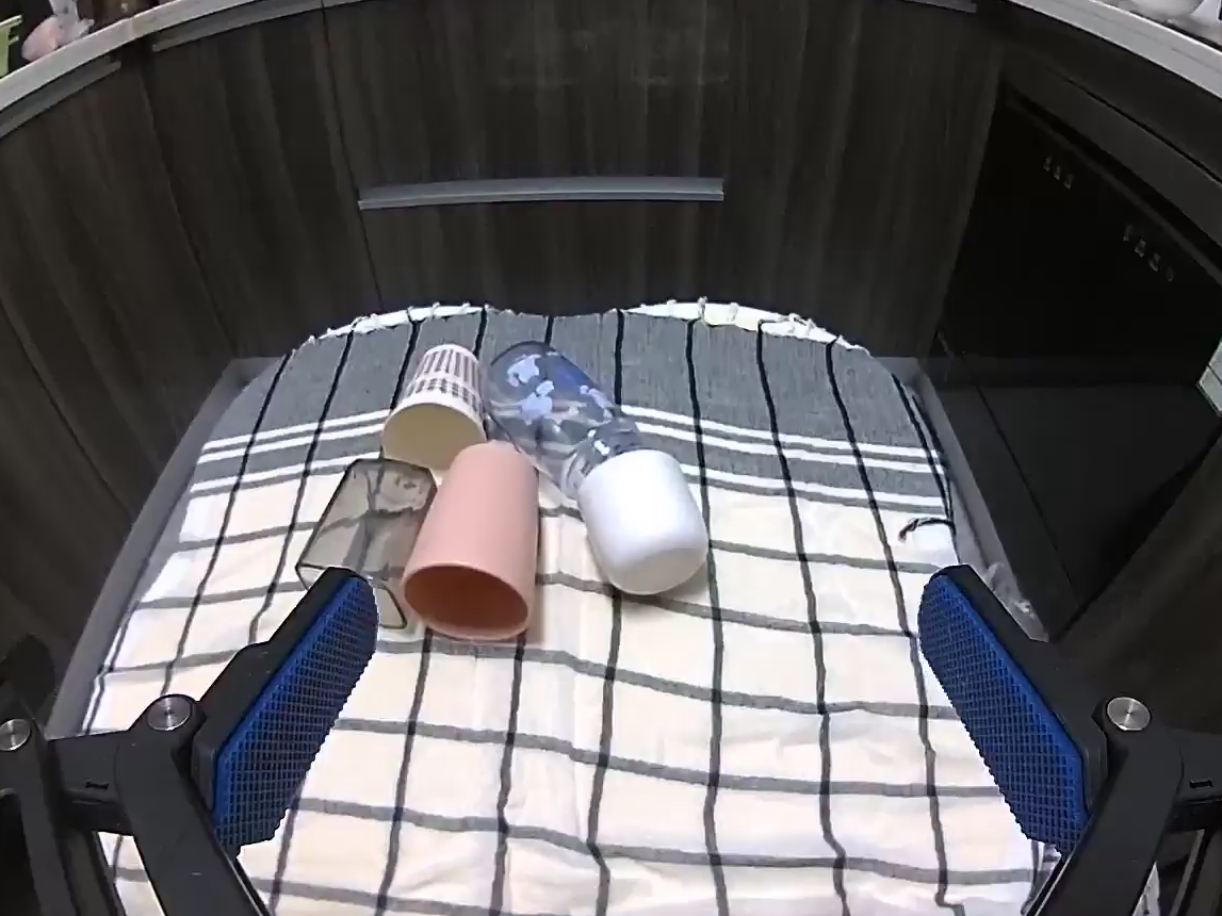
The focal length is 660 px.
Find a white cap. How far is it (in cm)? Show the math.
Location: (639, 510)
Edges: (615, 456), (670, 588)
Apparent size = sqrt((670 - 615)^2 + (588 - 456)^2) = 143 px
Actual size: about 8.4 cm
Depth = focal length * actual size / apparent size = 660 * 8.4 / 143 = 38.8 cm
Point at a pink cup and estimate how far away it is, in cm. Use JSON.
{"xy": [456, 592], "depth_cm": 36.9}
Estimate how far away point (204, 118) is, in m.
0.850
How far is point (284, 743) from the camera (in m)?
0.071
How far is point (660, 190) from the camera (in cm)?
97.8
